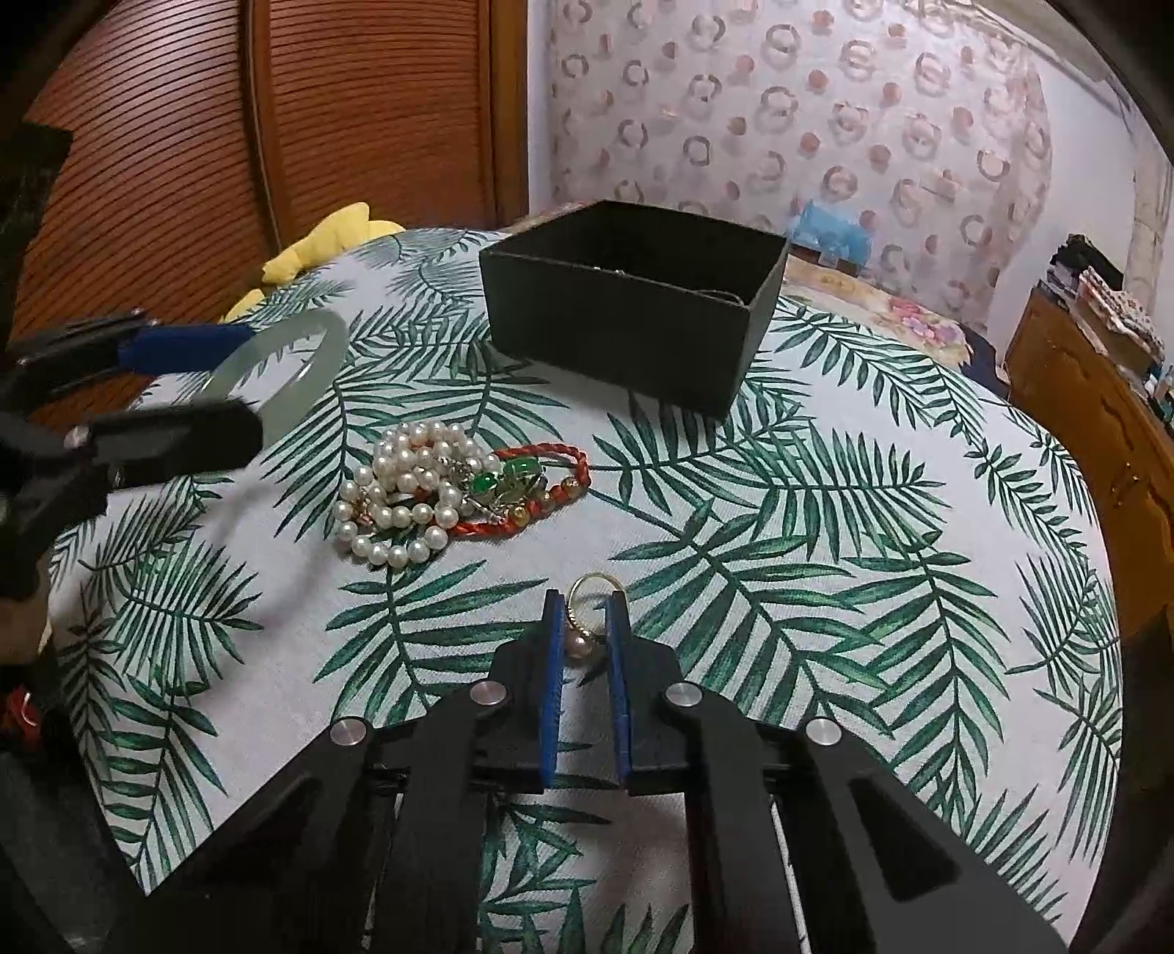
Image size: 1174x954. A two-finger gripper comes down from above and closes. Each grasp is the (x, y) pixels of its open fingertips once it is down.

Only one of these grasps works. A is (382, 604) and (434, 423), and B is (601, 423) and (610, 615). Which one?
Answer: A

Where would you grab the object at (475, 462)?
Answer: [[357, 453], [497, 567]]

